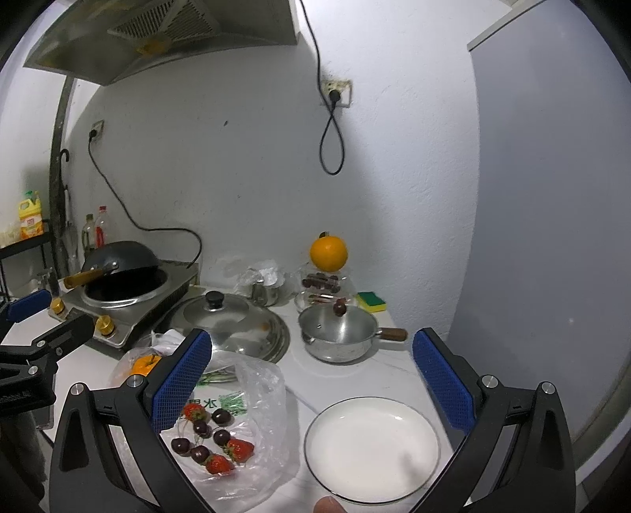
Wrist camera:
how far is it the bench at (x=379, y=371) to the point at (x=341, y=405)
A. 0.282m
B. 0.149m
B
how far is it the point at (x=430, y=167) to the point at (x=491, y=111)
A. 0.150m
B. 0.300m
B
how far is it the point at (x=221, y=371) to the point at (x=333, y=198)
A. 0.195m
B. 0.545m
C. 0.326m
B
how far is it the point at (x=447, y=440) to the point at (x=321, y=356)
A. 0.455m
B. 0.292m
B
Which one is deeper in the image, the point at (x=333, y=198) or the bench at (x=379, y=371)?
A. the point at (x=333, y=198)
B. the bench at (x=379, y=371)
A
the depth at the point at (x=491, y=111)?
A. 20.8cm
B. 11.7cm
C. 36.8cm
C
